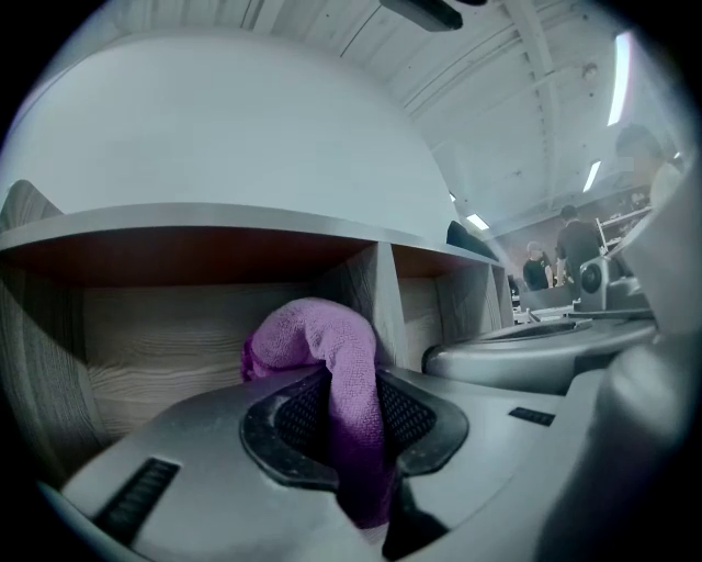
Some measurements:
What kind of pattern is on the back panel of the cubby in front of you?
It has a pale wood-grain pattern with wavy lines.

Work out how far the cloth seen at (x=318, y=336) is from the point at (x=397, y=340). In cm, please.
4.9

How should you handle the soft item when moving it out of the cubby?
Keep a firm grip on the purple cloth and pull it out slowly so it doesn't snag on the cubby's edges.

depth of the cloth seen at (x=318, y=336)
In cm, please.
9.4

What's the extra depth of the point at (x=498, y=267) beyond the point at (x=448, y=389) in cm?
30.2

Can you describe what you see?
A purple towel-like cloth hangs between the dark textured fingers of my gripper in front of a wood-grain cubby unit, with people and ceiling lights in the background on the right.

